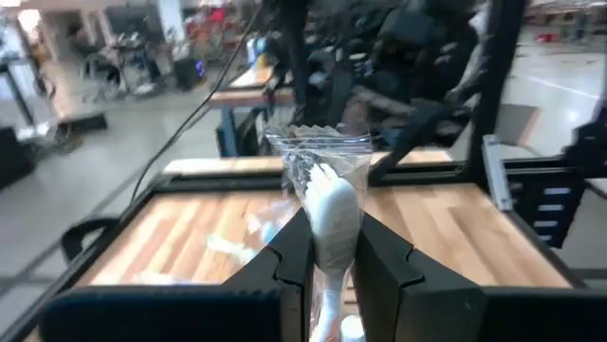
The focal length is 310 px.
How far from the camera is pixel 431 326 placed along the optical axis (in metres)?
0.050

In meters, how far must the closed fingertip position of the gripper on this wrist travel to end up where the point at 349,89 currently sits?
0.275

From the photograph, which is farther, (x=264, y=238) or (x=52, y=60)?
(x=52, y=60)

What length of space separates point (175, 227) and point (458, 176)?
0.608 m

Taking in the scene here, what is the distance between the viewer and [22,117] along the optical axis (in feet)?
12.265

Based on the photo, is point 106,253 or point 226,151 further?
point 226,151

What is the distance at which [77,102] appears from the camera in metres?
4.501

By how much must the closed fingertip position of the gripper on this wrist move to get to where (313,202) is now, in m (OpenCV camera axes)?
(-0.008, -0.011, -0.023)

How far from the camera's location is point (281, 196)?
2.243 ft

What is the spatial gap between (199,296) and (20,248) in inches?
109.61

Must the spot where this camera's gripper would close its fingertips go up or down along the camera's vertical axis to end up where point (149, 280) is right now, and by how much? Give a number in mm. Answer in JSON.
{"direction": "down", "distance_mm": 142}

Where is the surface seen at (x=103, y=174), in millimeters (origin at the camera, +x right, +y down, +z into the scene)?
(-1963, 4, 2966)

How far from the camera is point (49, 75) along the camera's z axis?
14.167 feet

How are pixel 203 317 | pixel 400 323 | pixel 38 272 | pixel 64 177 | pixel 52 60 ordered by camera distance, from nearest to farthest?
pixel 203 317 < pixel 400 323 < pixel 38 272 < pixel 64 177 < pixel 52 60

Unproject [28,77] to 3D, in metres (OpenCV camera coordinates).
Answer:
(-3.438, -1.197, 3.780)

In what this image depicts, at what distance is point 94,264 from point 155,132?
12.639 feet

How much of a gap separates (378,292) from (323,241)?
0.020m

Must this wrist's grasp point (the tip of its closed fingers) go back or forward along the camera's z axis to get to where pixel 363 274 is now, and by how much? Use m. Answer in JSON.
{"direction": "back", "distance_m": 0.025}

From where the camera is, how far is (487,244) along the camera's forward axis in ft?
1.681

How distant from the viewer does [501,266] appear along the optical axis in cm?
46.6

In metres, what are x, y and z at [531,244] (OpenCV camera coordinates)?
(0.378, 0.118, 0.508)

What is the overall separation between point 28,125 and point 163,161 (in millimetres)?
2056

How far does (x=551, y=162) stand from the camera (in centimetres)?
69.1

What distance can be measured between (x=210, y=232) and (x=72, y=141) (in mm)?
4254

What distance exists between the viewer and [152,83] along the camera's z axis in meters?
5.098

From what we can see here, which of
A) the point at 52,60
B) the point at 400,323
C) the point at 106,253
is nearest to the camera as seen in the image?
the point at 400,323

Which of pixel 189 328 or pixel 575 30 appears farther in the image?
pixel 575 30
